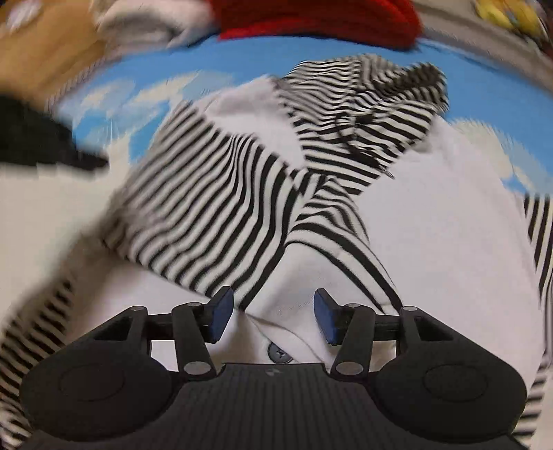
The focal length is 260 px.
Is it the case that the point at <64, 216> is closer to the camera than the point at <114, 228>? Return a boolean. false
Is it the case that the point at <106, 121> is closer to the camera than the dark button seen at <280, 352>? Return a boolean. false
Is it the case that the point at <159, 92> is closer to the camera than the point at <132, 262>? Return a boolean. false
